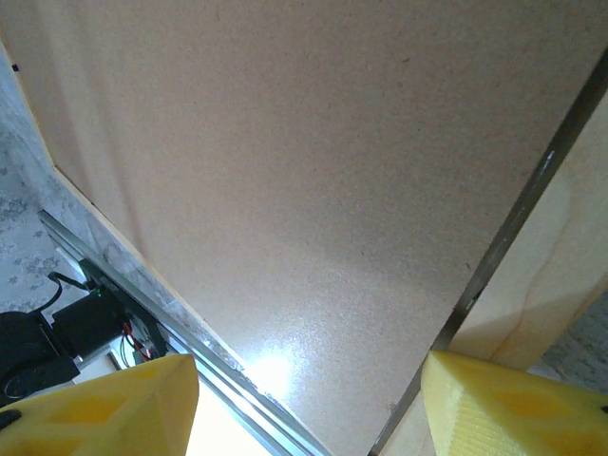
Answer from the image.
deeper of the spot at column 579, row 133 and the spot at column 97, row 330: the spot at column 97, row 330
measured depth of the spot at column 488, row 94: 6.5 centimetres
camera depth of the spot at column 20, row 309: 64.6 centimetres
closer one (the spot at column 207, row 273, the spot at column 474, row 236): the spot at column 474, row 236
